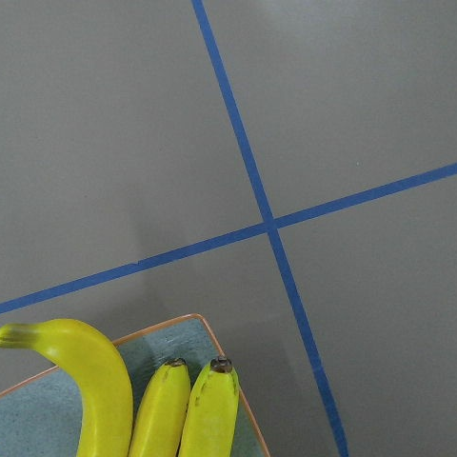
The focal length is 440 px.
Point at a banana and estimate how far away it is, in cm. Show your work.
Pixel: (162, 411)
Edge pixels: (140, 404), (185, 414)
Size in pixels = √((185 − 140)² + (414 − 404)²) = 46 px
True size ≈ 3.7 cm
Depth = focal length × true size ÷ size in pixels = 440 × 3.7 ÷ 46 = 35.4 cm
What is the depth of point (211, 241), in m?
0.426
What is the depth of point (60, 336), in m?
0.320
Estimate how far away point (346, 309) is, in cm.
40.8
